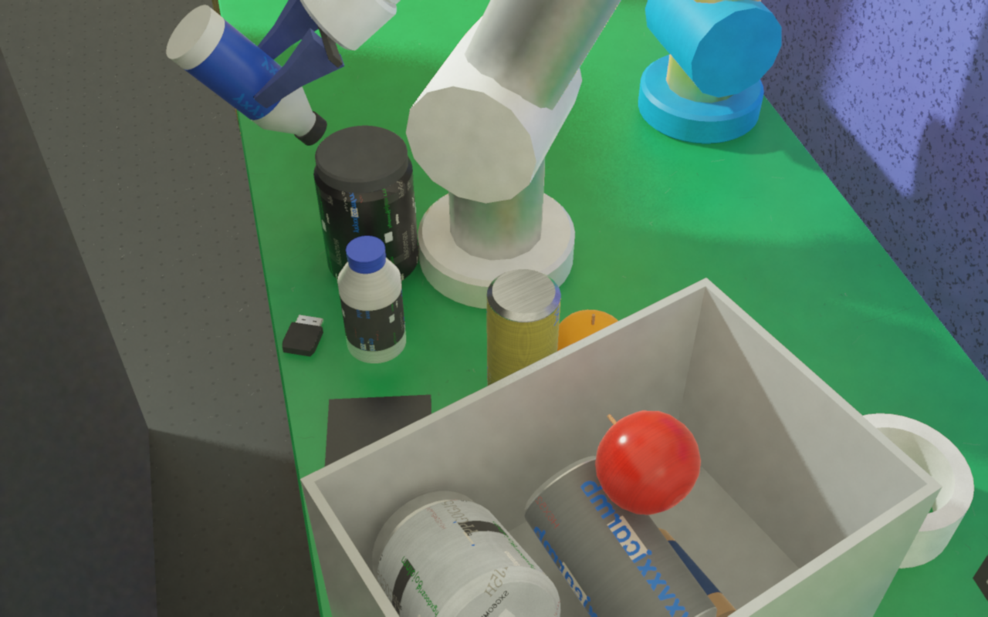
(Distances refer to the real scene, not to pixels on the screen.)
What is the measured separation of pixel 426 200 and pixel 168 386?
115.7cm

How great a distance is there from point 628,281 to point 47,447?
2.346 feet

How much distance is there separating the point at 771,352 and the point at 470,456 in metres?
0.202

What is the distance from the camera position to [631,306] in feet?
3.019

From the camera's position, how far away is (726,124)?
1065 millimetres

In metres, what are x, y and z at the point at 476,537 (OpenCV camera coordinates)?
(-0.010, 0.132, 0.603)

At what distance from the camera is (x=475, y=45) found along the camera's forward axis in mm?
783

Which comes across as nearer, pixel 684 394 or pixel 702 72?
pixel 684 394

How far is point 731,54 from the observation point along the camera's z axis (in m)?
1.017

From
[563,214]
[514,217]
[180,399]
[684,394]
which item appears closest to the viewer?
[684,394]

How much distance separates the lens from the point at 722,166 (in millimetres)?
1059

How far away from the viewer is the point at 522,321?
2.392 ft

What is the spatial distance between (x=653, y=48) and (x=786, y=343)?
18.43 inches

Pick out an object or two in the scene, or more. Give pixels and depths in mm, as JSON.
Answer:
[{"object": "jar", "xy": [367, 195], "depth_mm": 855}, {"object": "plug", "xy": [303, 335], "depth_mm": 885}]

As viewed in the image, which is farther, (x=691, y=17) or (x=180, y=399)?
(x=180, y=399)

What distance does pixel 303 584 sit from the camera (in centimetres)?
170.7

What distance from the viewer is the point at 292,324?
0.894 meters

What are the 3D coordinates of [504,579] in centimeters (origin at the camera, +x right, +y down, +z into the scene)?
(0.6, 14.9, 57.4)
